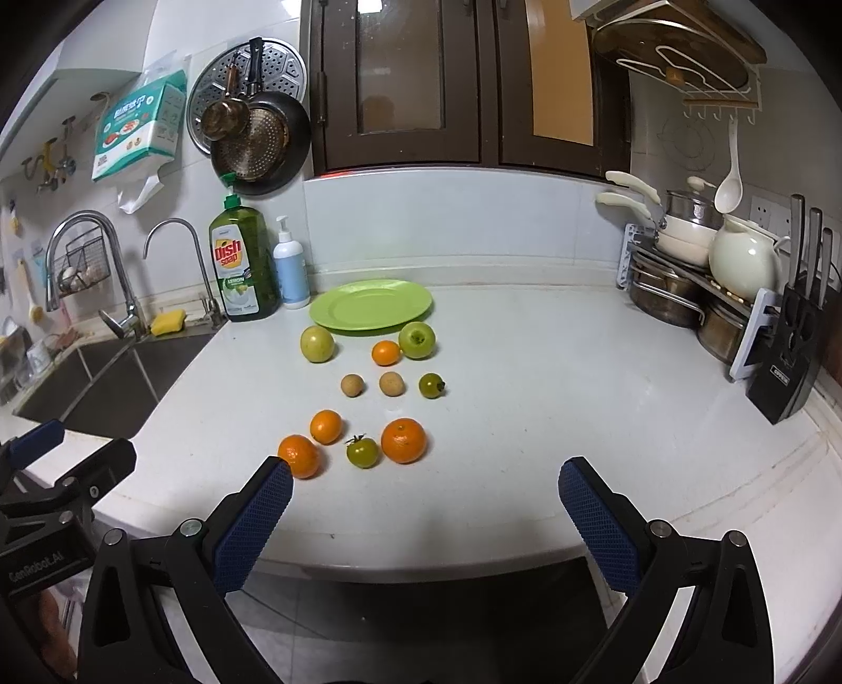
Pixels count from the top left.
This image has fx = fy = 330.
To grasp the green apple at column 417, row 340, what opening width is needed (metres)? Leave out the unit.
0.050
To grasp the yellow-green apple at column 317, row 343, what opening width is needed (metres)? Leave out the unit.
0.049
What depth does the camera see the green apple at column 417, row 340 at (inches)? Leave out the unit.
16.9
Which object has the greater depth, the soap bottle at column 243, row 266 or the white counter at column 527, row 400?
soap bottle
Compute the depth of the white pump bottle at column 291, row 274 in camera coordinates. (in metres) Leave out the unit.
0.571
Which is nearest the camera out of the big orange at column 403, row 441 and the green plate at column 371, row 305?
big orange
